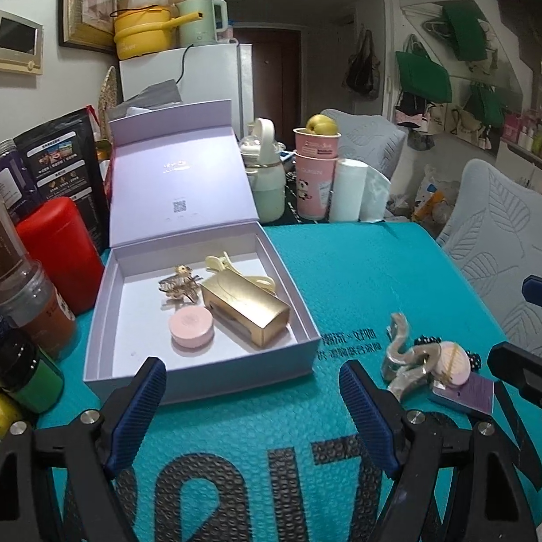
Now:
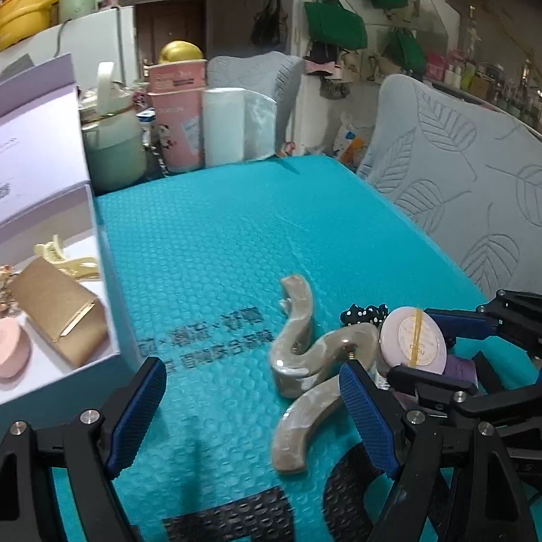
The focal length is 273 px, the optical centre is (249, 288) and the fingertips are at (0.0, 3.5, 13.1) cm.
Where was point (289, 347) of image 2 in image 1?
[396, 349]
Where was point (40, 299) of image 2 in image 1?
[236, 299]
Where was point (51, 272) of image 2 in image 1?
[244, 282]
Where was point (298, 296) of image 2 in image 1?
[401, 325]
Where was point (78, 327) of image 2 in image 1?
[274, 322]
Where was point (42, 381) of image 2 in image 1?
[233, 355]
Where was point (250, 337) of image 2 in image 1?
[368, 345]
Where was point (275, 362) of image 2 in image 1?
[389, 356]
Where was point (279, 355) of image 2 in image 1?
[392, 353]
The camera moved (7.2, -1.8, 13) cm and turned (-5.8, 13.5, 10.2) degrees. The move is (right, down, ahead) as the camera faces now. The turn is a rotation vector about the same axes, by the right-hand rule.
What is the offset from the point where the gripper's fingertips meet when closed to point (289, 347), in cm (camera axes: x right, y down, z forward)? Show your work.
In image 1: (396, 349)
Lens distortion: too large to triangulate
Depth by eye ≈ 14.4 cm
Right of the camera = (x - centre x) · depth / focal length = (289 - 249) · 14.4 / 273 = 2.1 cm
Down from the camera = (y - centre y) · depth / focal length = (347 - 288) · 14.4 / 273 = 3.1 cm
From the fingertips = (right, down, depth) - fingertips = (2.1, 3.1, 14.4) - (0.0, 3.5, 13.1) = (2.1, -0.4, 1.3) cm
Would closing now pinch that exact spot? maybe
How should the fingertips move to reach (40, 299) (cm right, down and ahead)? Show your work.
In image 1: (236, 299)
Lens distortion: too large to triangulate
Depth by eye ≈ 15.4 cm
Right of the camera ≈ -15.1 cm
Down from the camera ≈ 0.8 cm
From the fingertips = (right, down, depth) - fingertips = (-15.1, 0.8, 15.4) - (0.0, 3.5, 13.1) = (-15.1, -2.7, 2.3) cm
Would closing now pinch that exact spot? no
